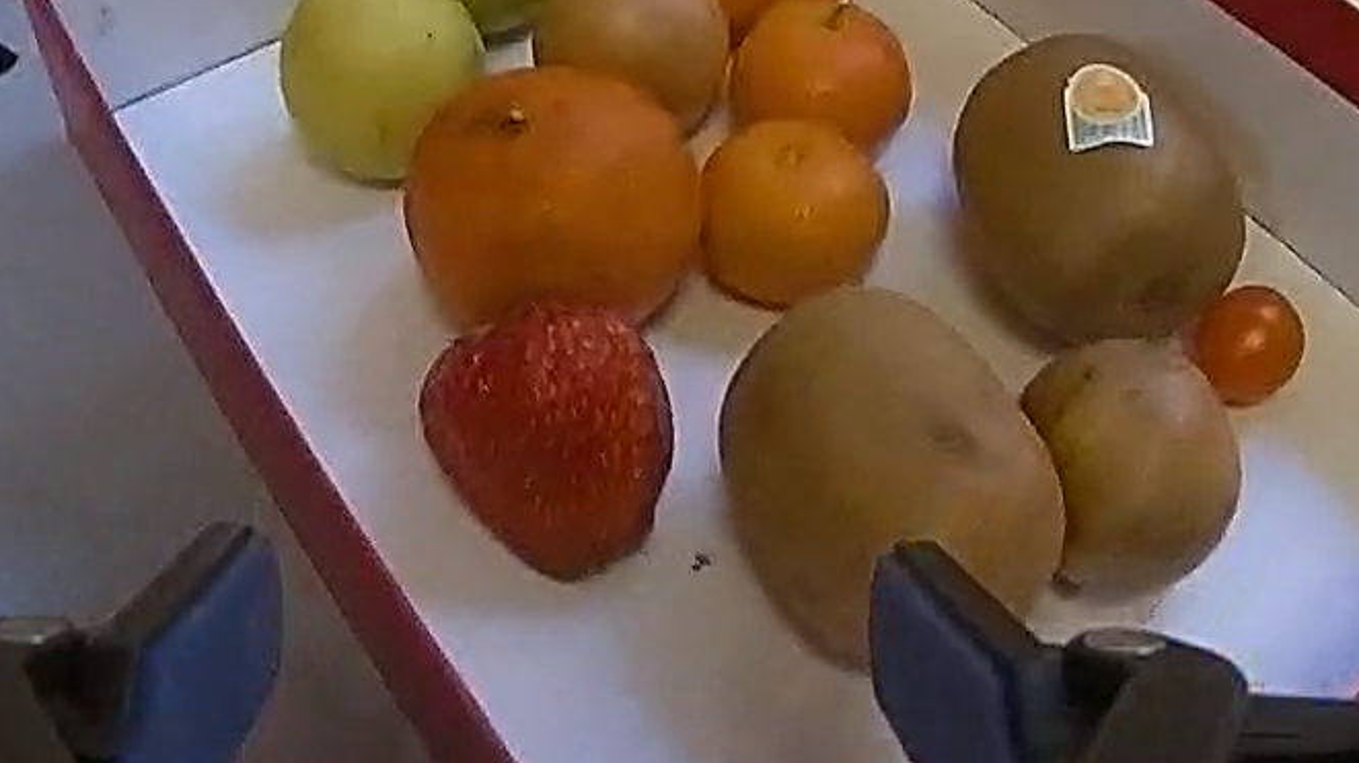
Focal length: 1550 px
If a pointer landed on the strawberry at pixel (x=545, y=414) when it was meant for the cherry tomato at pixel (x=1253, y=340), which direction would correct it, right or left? Right
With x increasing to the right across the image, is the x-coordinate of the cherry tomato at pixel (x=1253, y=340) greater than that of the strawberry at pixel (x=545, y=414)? Yes
